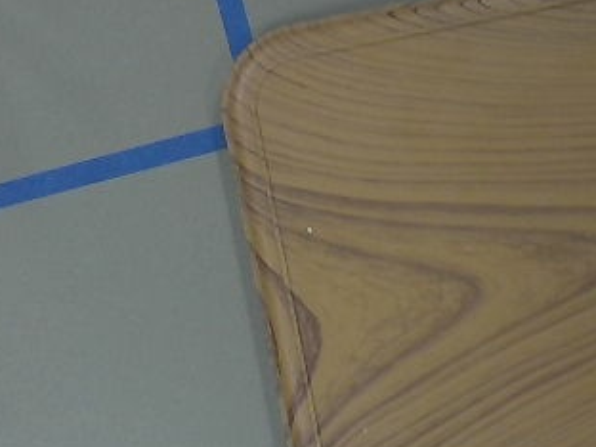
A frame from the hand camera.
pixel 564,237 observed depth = 34.2 cm
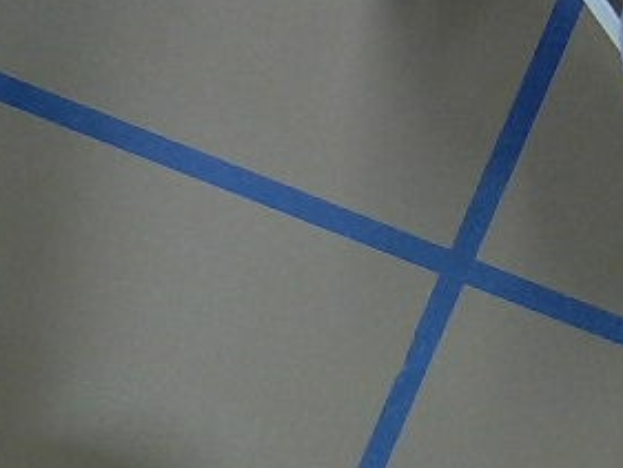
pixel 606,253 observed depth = 40.1 cm
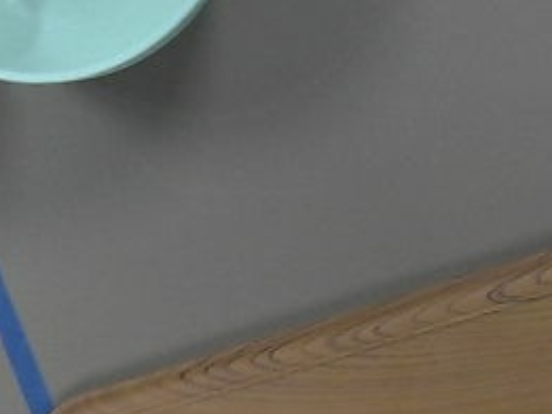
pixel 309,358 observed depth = 35.4 cm
